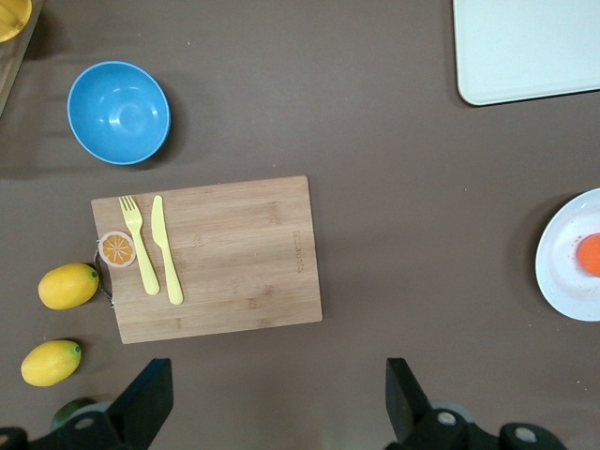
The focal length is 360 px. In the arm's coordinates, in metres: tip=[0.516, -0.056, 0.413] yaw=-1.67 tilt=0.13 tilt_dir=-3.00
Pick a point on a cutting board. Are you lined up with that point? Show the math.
Cutting board: at (240, 236)
Spot straight below the gripper: (288, 214)
Error right in the image ≈ -0.075 m
Error up in the image ≈ -0.034 m
Image right, in the arm's axes = (cos(yaw), sin(yaw)) = (cos(-1.67), sin(-1.67)) = (-0.099, -0.995)
Image up, in the arm's axes = (-sin(yaw), cos(yaw)) = (0.995, -0.099)
Move = error right · image right + error up · image up = -0.075 · (-0.099, -0.995) + (-0.034) · (0.995, -0.099) = (-0.026, 0.078) m
Target = tip + move = (0.516, -0.056) + (-0.026, 0.078) = (0.490, 0.022) m
Distance to move = √((-0.026)² + 0.078²) = 0.082 m
Lined up (within 0.02 m)? 0.082 ≥ 0.02, so no
